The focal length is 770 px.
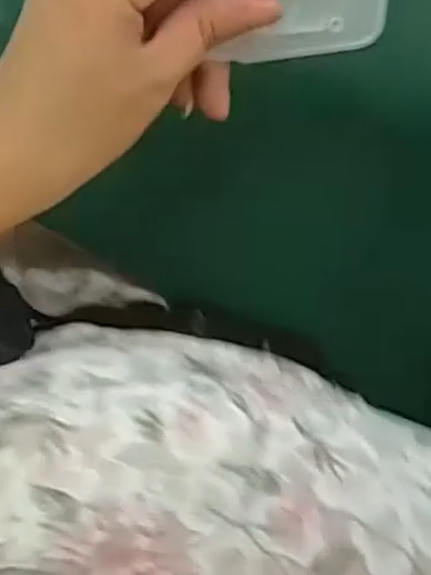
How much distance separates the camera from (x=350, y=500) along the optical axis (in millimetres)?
223

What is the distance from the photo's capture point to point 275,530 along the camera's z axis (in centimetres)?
21.1

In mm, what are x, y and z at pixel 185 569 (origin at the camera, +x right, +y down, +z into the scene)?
(-8, 69, 193)

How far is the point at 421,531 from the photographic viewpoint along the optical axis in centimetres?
22.7

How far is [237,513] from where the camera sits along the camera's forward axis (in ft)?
0.68

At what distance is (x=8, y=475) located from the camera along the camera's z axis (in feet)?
0.67

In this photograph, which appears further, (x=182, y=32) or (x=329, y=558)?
(x=182, y=32)

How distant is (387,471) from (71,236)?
0.687 feet

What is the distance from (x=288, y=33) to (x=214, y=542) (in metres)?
0.18

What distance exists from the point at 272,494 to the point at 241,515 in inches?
0.46

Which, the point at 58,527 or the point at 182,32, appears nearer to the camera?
the point at 58,527

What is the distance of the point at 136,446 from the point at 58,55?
12.1cm

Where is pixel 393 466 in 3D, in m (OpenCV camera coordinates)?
(0.053, 0.054, 0.242)

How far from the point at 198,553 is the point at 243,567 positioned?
13 millimetres

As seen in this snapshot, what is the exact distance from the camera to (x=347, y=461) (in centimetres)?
23.5

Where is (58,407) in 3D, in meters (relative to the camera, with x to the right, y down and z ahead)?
(-0.045, 0.034, 0.217)

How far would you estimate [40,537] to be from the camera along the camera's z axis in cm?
19.9

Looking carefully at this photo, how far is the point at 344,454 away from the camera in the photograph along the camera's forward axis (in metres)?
0.24

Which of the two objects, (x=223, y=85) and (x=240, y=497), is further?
(x=223, y=85)

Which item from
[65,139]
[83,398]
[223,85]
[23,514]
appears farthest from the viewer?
[223,85]

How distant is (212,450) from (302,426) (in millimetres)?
34

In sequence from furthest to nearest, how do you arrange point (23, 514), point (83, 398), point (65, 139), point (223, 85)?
point (223, 85) > point (65, 139) > point (83, 398) > point (23, 514)

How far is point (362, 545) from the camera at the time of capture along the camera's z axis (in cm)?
22.1
